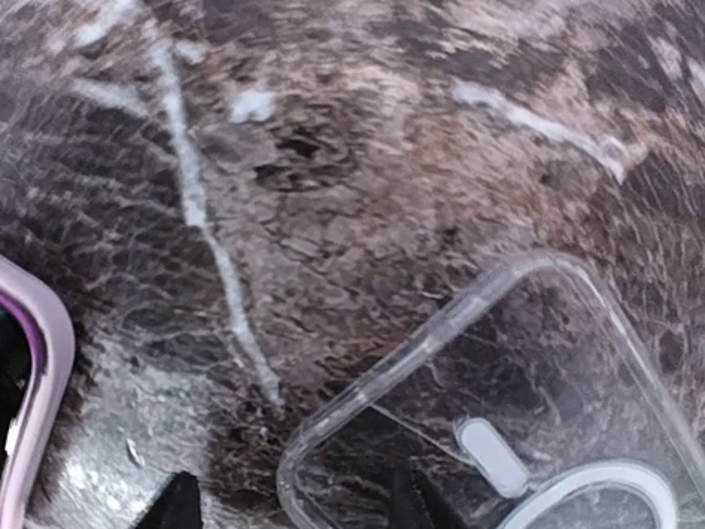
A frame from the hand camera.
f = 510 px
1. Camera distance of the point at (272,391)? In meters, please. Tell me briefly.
The estimated depth of the point at (272,391) from the camera is 0.100 m.
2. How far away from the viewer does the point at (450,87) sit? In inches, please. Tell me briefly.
The point at (450,87) sits 3.8 in from the camera.
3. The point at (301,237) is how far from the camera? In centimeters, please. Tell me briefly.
Measured from the camera, the point at (301,237) is 9.8 cm away.
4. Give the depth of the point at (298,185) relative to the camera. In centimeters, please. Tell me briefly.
Measured from the camera, the point at (298,185) is 9.8 cm away.
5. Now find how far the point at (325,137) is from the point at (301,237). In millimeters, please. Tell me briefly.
distance from the point at (301,237) to the point at (325,137) is roughly 20 mm
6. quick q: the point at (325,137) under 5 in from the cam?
yes
